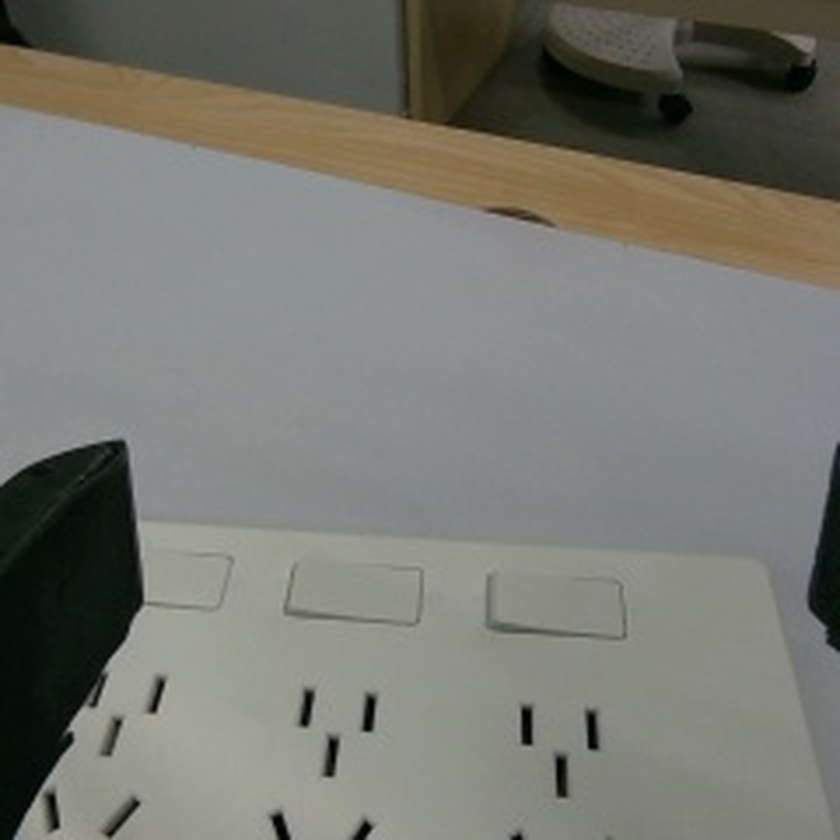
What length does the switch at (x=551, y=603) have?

30 mm

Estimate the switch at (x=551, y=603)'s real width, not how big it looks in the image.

13 mm

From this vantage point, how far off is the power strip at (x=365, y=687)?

155 mm

